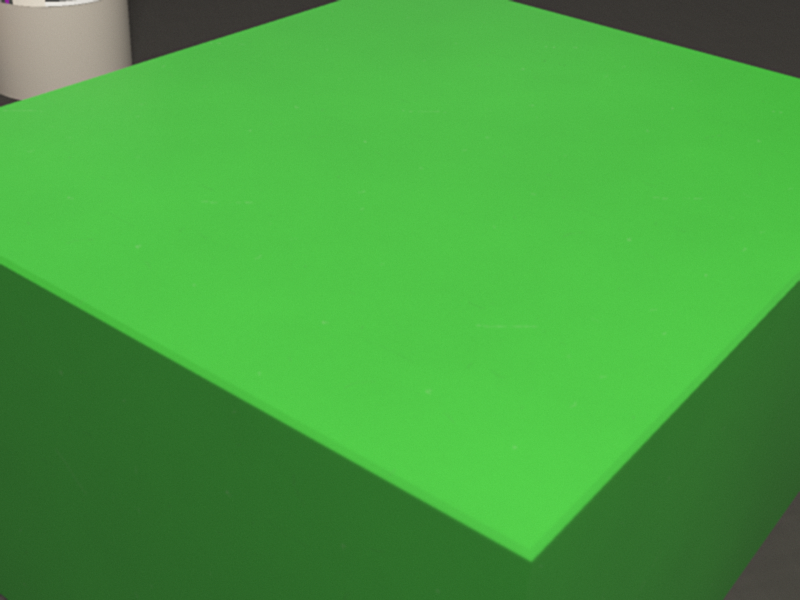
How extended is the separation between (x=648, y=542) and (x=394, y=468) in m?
0.05

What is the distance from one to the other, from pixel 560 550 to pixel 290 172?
9.9 centimetres

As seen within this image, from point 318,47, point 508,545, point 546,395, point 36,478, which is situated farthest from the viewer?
point 318,47

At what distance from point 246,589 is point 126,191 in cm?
7.4

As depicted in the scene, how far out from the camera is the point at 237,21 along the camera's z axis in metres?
0.55

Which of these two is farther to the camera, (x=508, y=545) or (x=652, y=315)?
(x=652, y=315)

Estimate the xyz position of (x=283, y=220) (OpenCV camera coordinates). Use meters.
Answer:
(-0.020, -0.014, 0.190)

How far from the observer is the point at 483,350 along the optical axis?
16.0 cm

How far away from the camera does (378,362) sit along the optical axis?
156 mm

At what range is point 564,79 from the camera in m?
0.26

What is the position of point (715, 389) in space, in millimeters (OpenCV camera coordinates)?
(47, 13, 165)

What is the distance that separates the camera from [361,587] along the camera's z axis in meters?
0.15

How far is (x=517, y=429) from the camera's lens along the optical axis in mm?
145

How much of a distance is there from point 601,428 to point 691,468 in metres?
0.03

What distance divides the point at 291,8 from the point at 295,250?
42.2 cm

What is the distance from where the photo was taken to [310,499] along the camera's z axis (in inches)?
5.81

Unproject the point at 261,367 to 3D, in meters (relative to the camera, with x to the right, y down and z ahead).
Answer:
(-0.019, 0.009, 0.153)

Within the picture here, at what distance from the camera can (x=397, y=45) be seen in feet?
0.89

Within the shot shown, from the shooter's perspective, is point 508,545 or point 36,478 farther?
point 36,478

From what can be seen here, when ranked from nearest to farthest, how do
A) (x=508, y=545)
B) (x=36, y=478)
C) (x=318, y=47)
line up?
1. (x=508, y=545)
2. (x=36, y=478)
3. (x=318, y=47)

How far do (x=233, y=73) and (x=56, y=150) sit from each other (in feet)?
0.17

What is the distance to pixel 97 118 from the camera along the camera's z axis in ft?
0.73
